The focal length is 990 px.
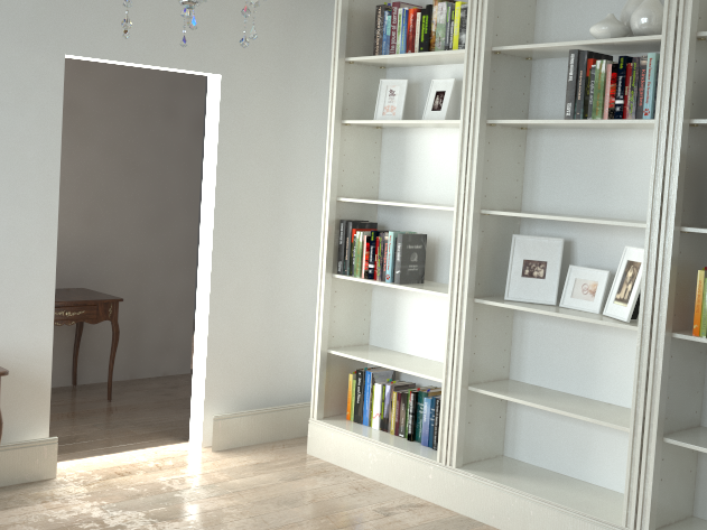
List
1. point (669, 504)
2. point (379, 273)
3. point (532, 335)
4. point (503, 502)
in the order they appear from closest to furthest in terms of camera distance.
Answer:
point (669, 504) < point (503, 502) < point (532, 335) < point (379, 273)

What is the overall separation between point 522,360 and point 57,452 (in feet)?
7.88

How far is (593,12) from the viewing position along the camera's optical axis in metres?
4.50

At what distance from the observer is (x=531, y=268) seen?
4.59m

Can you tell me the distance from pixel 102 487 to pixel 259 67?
2335mm

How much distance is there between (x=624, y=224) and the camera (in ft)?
13.3

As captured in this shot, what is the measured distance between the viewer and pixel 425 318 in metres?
5.28

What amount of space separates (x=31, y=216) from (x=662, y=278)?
2.77 meters

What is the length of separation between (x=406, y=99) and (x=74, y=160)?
2.37 meters

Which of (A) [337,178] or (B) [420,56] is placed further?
(A) [337,178]

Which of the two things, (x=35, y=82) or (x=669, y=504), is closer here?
(x=669, y=504)

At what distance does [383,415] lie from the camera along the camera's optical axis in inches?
204

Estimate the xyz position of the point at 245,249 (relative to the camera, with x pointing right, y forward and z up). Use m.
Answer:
(-0.59, 5.42, 0.09)

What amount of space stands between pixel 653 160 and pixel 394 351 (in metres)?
2.00

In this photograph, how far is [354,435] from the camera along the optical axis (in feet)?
16.8

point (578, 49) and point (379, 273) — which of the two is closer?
point (578, 49)

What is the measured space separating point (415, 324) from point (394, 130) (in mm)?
1055

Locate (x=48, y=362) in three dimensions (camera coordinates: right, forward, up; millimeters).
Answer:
(-1456, 4683, -466)

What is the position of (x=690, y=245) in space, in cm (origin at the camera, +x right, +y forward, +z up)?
(132, 398, 8)

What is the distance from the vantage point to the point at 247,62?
208 inches

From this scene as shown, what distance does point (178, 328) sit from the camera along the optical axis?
23.3ft

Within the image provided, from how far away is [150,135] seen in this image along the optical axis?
6778mm

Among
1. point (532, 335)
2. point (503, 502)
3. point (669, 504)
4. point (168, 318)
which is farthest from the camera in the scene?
point (168, 318)
